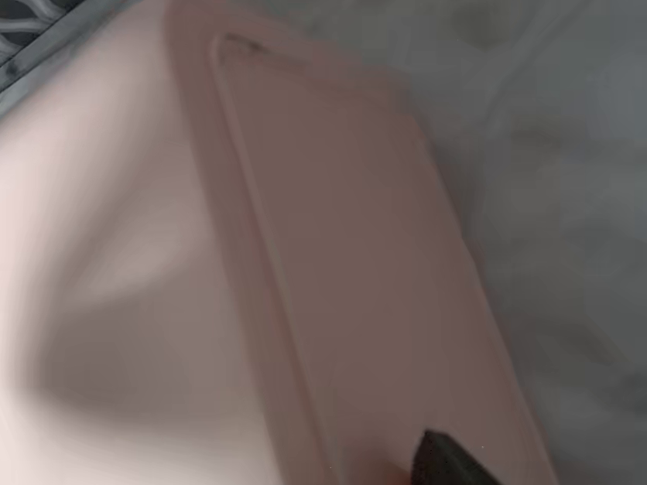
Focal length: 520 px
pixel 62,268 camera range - 10 cm.
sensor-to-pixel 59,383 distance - 10 cm.
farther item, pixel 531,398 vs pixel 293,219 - Pixel 531,398.
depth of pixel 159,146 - 9 cm.
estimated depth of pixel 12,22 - 35 cm.
